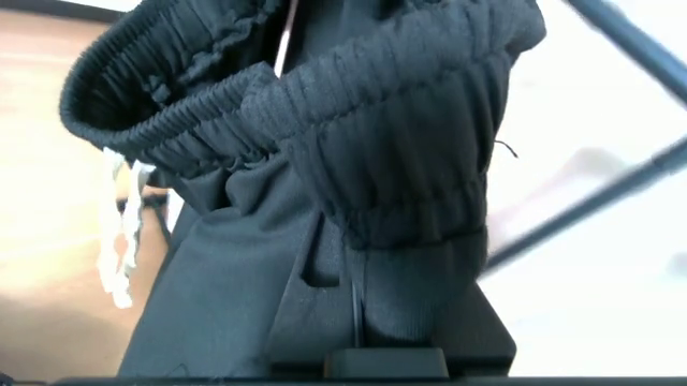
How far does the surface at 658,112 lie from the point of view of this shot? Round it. 51 cm
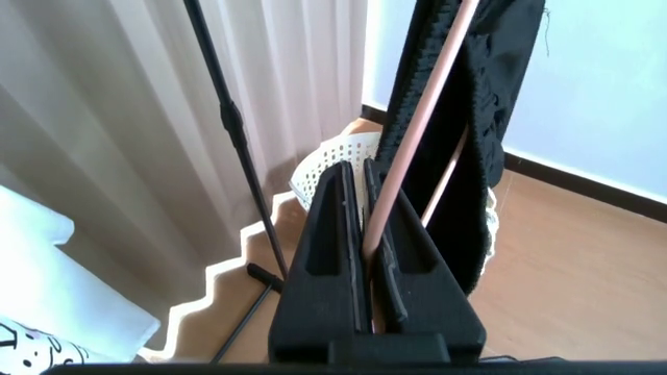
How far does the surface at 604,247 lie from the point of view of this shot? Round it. 128 cm
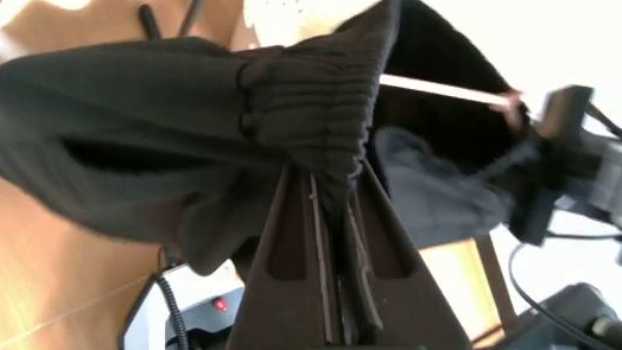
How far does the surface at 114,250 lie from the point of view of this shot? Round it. 104 cm
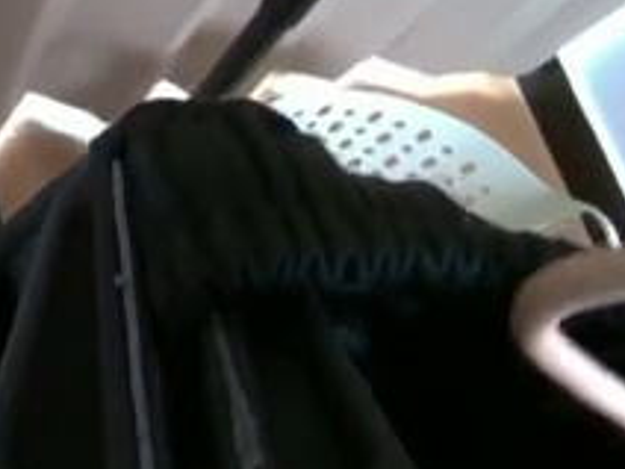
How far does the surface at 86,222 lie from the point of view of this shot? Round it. 11 cm
